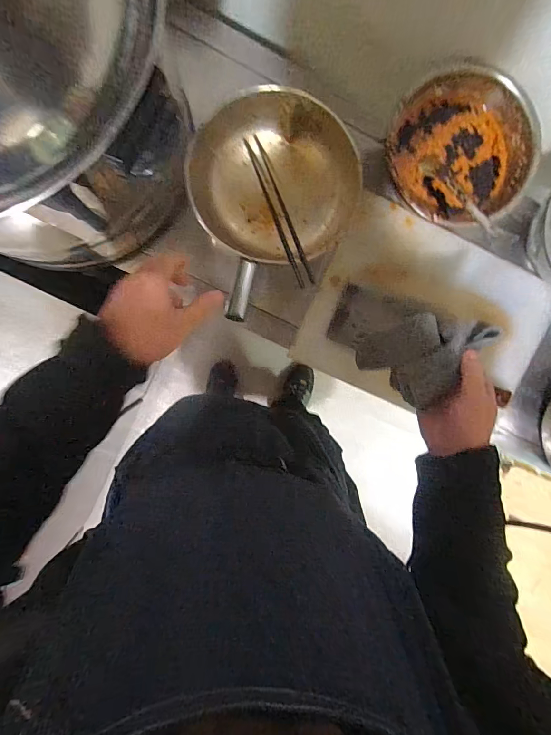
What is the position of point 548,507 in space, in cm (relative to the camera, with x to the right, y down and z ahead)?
(122.8, 62.8, 166.7)

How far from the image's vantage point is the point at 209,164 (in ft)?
1.713

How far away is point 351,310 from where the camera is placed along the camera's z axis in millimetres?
596

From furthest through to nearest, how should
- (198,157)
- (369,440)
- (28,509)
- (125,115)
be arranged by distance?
(369,440)
(198,157)
(28,509)
(125,115)

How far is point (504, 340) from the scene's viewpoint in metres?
0.616

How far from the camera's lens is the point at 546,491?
1.662 m

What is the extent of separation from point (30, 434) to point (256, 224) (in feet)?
1.402

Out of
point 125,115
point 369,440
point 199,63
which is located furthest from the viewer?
point 369,440

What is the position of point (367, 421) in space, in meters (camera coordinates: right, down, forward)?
(0.401, 0.236, 1.620)

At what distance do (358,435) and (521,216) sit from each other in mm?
1213

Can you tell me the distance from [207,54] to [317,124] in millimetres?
211

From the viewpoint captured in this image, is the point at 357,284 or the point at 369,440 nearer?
the point at 357,284

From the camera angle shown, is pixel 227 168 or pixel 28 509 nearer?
pixel 28 509

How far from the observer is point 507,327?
619 mm

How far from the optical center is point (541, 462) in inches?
25.19

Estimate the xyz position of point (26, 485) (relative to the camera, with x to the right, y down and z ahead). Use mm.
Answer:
(-228, 108, 340)

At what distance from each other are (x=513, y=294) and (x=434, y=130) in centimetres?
28.6

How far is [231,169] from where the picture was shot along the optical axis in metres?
0.555

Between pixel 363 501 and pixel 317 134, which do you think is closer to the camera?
pixel 317 134

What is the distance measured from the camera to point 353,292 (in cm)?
59.4

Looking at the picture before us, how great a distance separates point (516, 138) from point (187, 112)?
479 mm

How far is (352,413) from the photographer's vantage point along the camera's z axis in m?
1.644

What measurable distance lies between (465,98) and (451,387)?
418 millimetres
